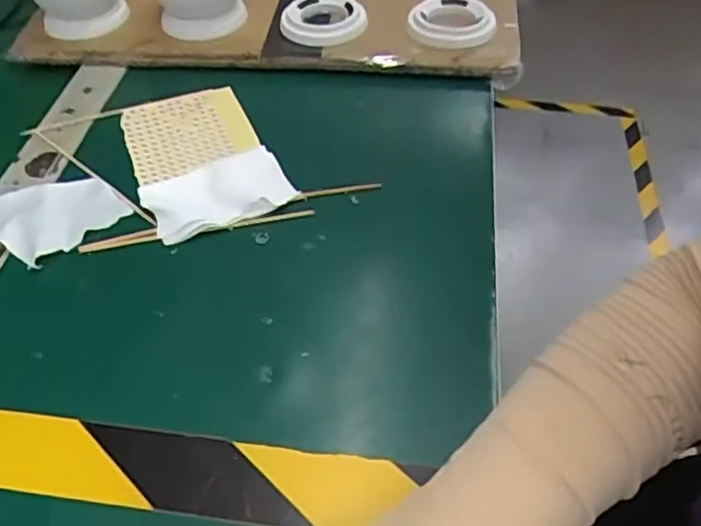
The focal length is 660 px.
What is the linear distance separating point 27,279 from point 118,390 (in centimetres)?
11.1

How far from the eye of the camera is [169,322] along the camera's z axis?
0.374m

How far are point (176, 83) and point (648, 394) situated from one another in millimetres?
453

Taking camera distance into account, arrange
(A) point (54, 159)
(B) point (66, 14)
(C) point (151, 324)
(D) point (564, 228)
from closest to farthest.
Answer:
1. (C) point (151, 324)
2. (A) point (54, 159)
3. (B) point (66, 14)
4. (D) point (564, 228)

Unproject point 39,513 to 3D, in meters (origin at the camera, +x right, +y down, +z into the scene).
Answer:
(-0.143, 0.115, 0.301)

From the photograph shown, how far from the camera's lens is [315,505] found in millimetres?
302

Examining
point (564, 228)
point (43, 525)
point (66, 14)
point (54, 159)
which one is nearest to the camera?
point (43, 525)

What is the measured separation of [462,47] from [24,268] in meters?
0.363

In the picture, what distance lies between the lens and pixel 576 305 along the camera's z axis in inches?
71.85

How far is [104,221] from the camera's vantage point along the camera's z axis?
1.395ft

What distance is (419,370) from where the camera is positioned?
1.168 feet

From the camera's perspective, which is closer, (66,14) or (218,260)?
(218,260)

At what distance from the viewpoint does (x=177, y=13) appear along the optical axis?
56.1 cm

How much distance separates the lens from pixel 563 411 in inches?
10.70

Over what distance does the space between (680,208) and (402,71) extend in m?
1.427

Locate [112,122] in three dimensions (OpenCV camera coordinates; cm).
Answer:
(-18.5, -10.9, 50.8)

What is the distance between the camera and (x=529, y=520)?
0.256m

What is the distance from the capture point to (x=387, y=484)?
0.307 meters

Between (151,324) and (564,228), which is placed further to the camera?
(564,228)

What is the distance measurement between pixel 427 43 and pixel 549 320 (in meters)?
1.382

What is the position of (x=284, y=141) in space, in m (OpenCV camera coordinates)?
(-0.055, -0.102, 0.557)

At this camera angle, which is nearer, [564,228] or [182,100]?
[182,100]

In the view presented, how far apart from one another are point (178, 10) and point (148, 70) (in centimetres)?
5.6
